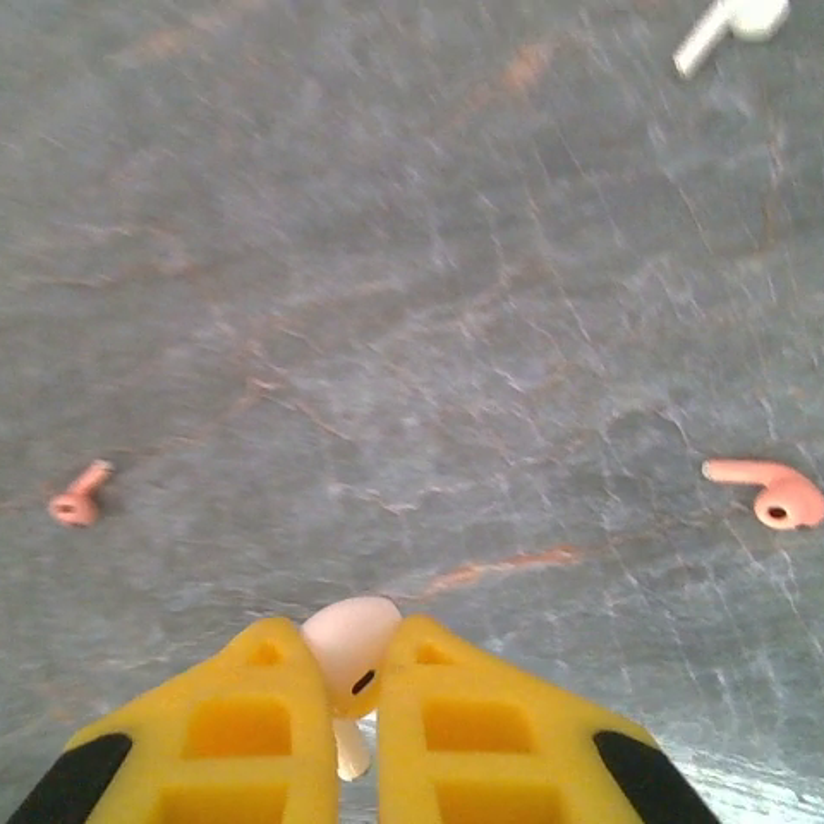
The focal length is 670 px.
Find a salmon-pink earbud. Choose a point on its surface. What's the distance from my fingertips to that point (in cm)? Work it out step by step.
Where the fingertips would meet: at (361, 658), depth ≈ 9.3 cm
Salmon-pink earbud: at (788, 502), depth ≈ 18.7 cm
Ahead = object depth - fingertip depth = 18.7 - 9.3 = 9.4 cm
Right of the fingertips ≈ 12.1 cm
Down from the fingertips ≈ -0.8 cm
Straight-line distance = √(ahead² + right² + down²) = √(9.4² + 12.1² + (-0.8)²) = 15.3 cm
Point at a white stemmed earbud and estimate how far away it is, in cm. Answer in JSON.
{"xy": [349, 634], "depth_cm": 8.6}
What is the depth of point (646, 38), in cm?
21.7
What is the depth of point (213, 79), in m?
0.28
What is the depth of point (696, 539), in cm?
20.5
